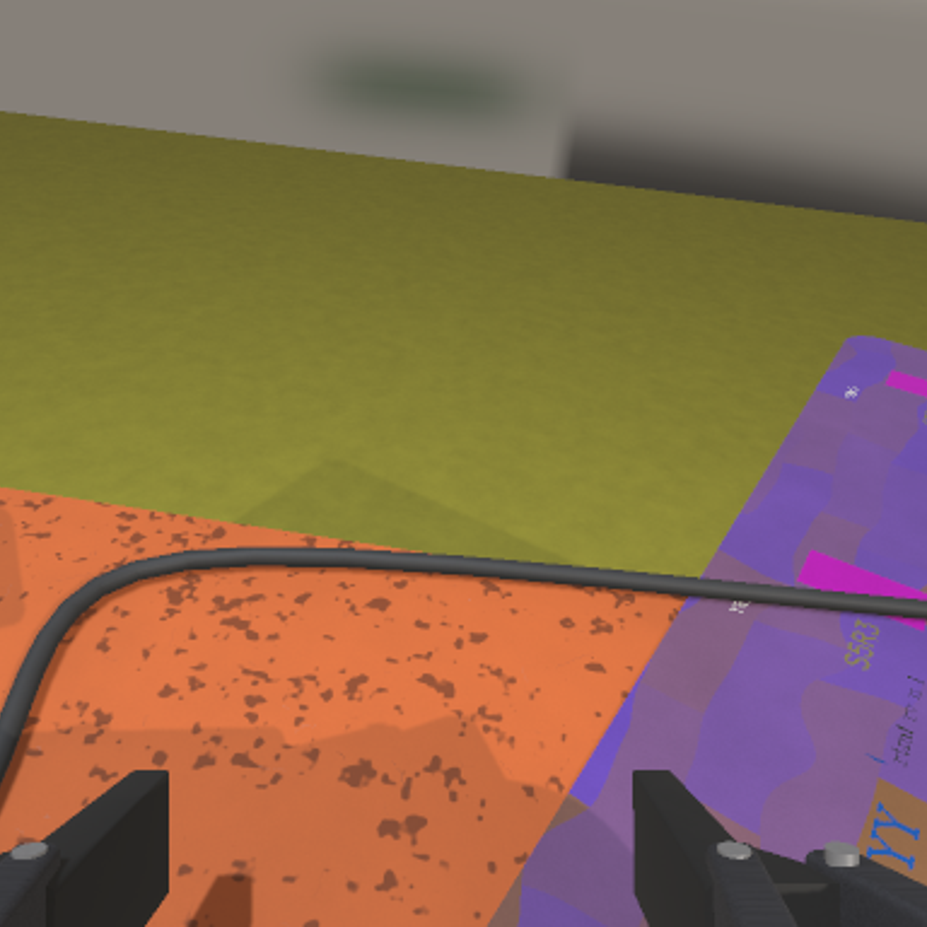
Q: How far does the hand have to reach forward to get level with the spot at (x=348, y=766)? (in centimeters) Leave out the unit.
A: 5.2
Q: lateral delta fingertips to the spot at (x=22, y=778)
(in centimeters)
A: 9.3 left
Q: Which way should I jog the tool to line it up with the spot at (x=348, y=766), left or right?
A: left
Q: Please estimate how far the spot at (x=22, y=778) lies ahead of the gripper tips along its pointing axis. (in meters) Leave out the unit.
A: 0.041
